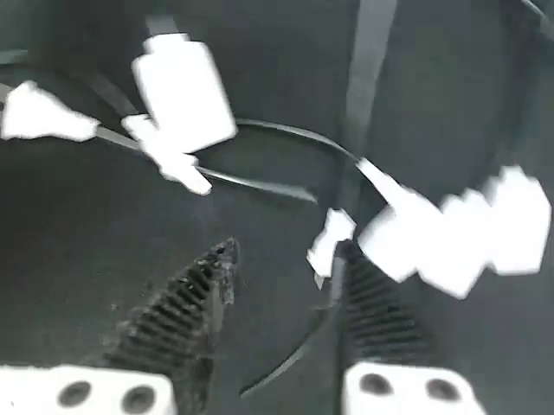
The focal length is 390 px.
**What's the distance from my viewpoint to the white outlet socket at x=183, y=91? Tell me briefly.**
Maybe 8.3 in.

**what depth is pixel x=242, y=240 at
Tell me briefly.**
Roughly 9.7 in.

**Of pixel x=540, y=331 and pixel x=73, y=50, which is a longer way from the camera? Tell me briefly.**
Pixel x=540, y=331 is farther.

**What's the z-distance of pixel x=546, y=224 from the camera? Tell me briefly.**
Approximately 10.3 in.

**From where this photo was taken, how far away is pixel x=312, y=192? Tell me briefly.**
9.5 in.

